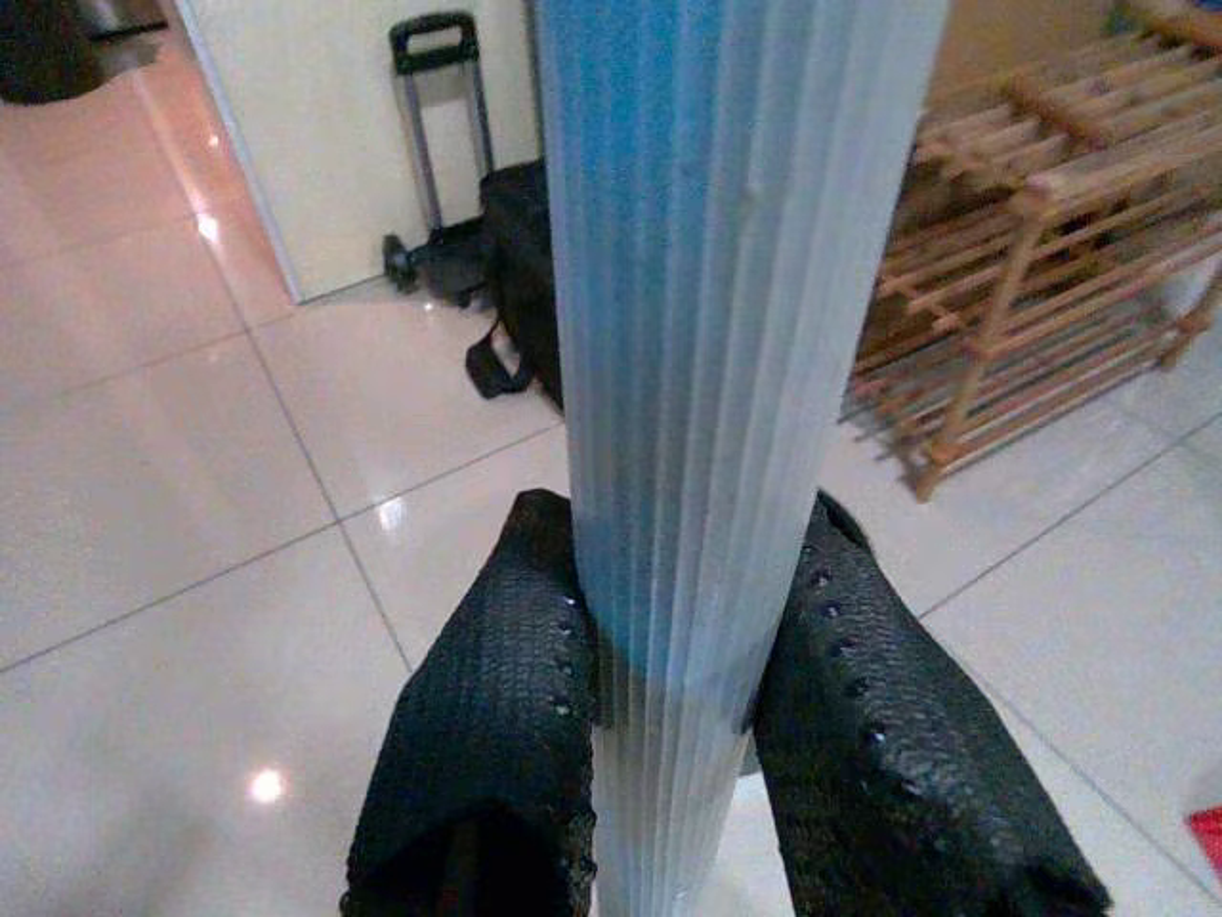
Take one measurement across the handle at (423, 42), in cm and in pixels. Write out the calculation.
Actual span ≈ 13.4 cm
Opposite edges: (391, 49), (474, 33)
Apparent span = √((474 - 391)² + (49 - 33)²) = 85 px
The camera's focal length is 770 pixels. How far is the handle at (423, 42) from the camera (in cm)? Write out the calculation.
Distance = focal length × actual span / apparent span = 770 × 13.4 / 85 = 121.4 cm
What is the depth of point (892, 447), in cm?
105.7
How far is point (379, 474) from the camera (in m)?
1.061
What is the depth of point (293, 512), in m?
1.026
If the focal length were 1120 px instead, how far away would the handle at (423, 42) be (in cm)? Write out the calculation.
Distance = focal length × actual span / apparent span = 1120 × 13.4 / 85 = 176.6 cm
